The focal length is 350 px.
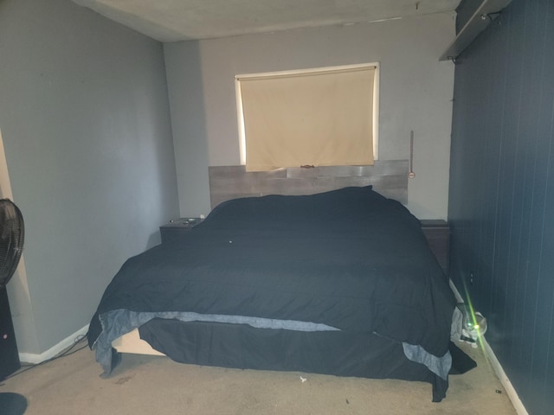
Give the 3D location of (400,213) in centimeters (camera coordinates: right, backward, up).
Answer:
(109, -310, -5)

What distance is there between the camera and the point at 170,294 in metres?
2.04

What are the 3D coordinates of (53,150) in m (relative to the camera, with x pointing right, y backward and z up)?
(-1.53, -2.40, 0.39)

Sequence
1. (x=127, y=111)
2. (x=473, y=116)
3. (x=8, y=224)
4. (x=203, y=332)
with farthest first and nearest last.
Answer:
(x=127, y=111) > (x=473, y=116) > (x=203, y=332) > (x=8, y=224)

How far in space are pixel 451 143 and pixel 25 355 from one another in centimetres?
380

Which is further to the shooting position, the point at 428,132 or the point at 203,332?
the point at 428,132

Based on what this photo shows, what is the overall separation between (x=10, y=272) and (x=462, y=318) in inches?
99.0

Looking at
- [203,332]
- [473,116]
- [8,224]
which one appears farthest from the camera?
[473,116]

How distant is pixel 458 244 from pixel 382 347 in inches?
58.3

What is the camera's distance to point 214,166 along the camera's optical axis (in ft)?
12.8

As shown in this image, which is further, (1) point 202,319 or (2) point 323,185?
(2) point 323,185

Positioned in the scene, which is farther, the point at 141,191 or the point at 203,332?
the point at 141,191

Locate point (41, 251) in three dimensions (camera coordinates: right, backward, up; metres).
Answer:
(-1.55, -2.30, -0.29)

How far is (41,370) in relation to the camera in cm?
224

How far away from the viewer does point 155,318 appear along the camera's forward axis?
2105 millimetres

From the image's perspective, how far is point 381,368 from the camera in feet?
6.24

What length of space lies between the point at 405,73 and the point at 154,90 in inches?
98.6

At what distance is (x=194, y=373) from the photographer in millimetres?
2154

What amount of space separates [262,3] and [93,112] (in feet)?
5.22

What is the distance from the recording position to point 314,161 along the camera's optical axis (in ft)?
11.9

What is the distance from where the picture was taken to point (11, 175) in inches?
83.5

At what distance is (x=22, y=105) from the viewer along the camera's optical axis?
2.18 metres

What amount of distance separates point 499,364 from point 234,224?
6.96ft
